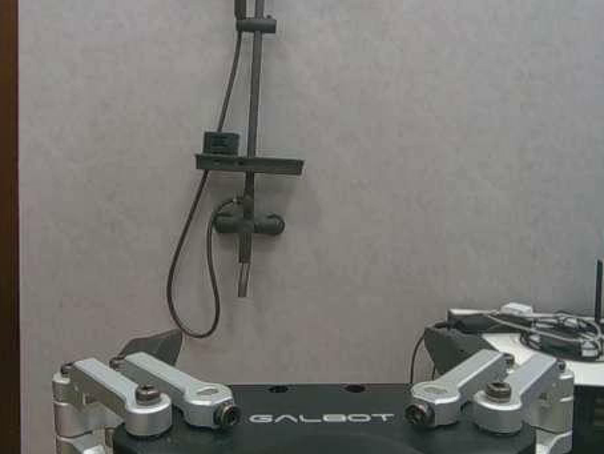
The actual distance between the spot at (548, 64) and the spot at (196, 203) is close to 103.6 centimeters.
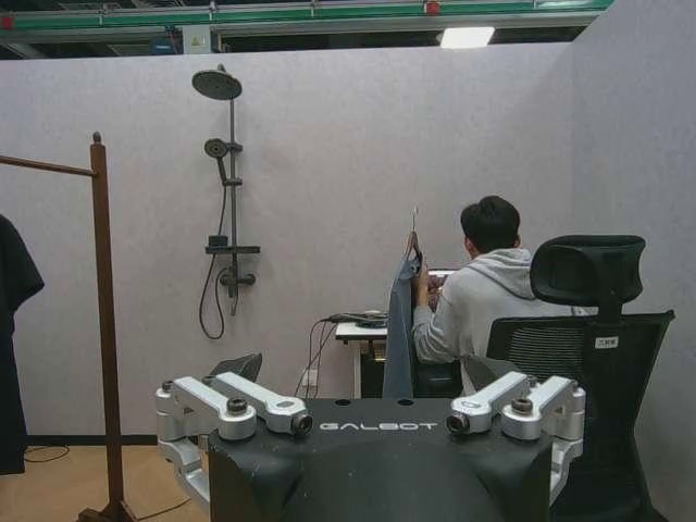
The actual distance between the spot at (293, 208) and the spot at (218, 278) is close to 56.7 centimeters.
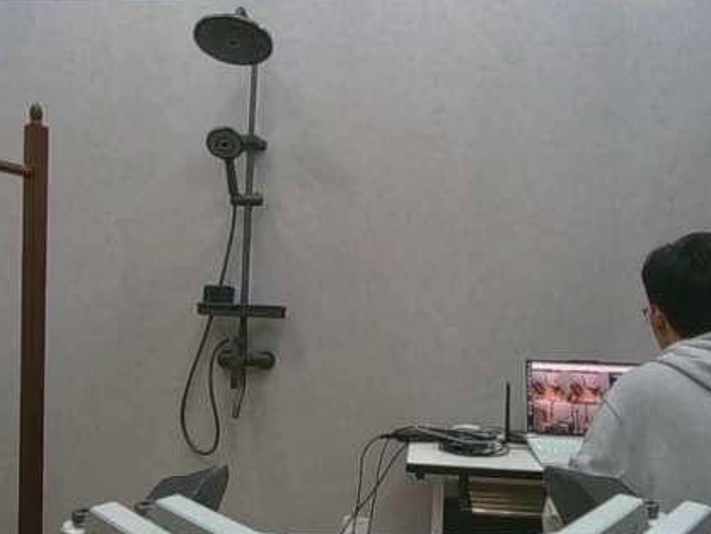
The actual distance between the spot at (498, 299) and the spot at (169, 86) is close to 133.0 centimeters.
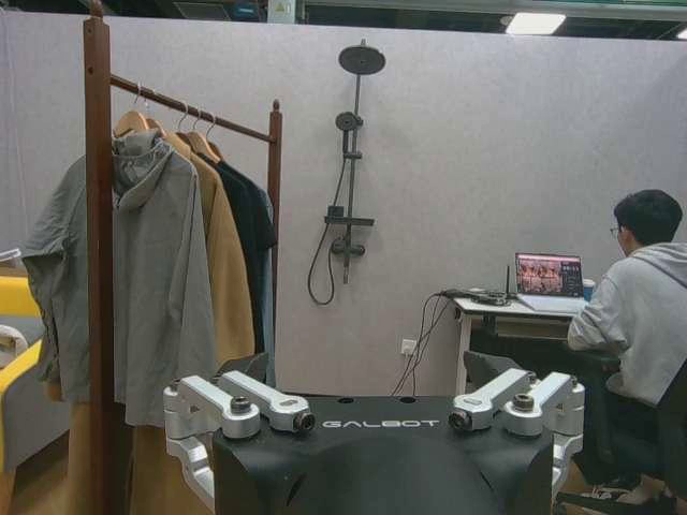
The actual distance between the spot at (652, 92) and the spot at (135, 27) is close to 290.2 centimeters.
